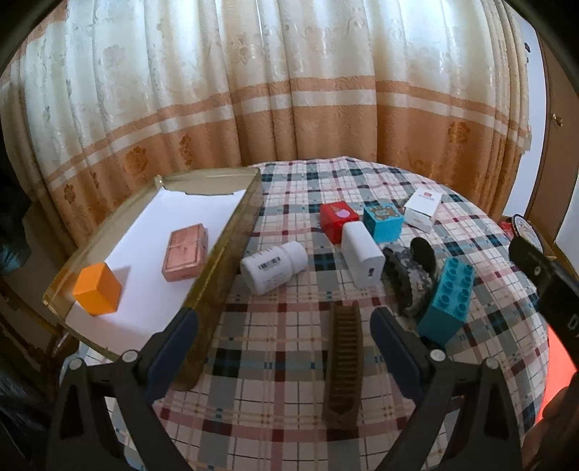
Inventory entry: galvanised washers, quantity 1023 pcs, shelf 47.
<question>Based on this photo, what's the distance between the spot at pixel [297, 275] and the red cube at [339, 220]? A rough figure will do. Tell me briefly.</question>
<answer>About 71 millimetres.</answer>
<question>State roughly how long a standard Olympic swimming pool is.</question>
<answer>A standard Olympic swimming pool is 50 metres long.</answer>
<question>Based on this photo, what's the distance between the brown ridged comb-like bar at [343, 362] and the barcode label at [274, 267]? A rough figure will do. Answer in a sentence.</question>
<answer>My estimate is 93 millimetres.</answer>
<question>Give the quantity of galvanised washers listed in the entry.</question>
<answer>1023 pcs</answer>
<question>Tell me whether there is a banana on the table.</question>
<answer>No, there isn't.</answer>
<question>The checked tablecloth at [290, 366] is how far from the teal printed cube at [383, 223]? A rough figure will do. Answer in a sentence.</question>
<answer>That's roughly 167 millimetres.</answer>
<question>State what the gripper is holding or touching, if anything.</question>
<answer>The gripper isn't holding anything.</answer>
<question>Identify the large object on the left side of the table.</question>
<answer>It is a shallow tan box or tray with a white interior.</answer>
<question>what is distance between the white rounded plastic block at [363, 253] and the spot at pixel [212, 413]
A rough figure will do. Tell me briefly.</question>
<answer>About 169 millimetres.</answer>
